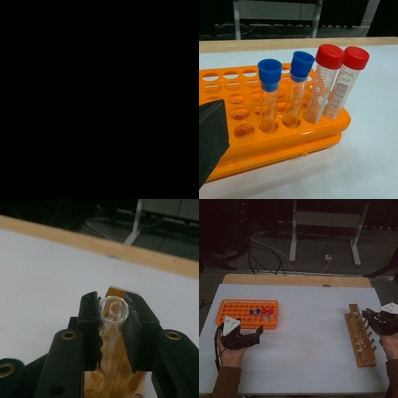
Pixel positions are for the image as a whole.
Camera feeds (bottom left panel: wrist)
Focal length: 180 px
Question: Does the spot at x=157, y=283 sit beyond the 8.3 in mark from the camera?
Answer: yes

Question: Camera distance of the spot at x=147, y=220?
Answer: 1.934 m

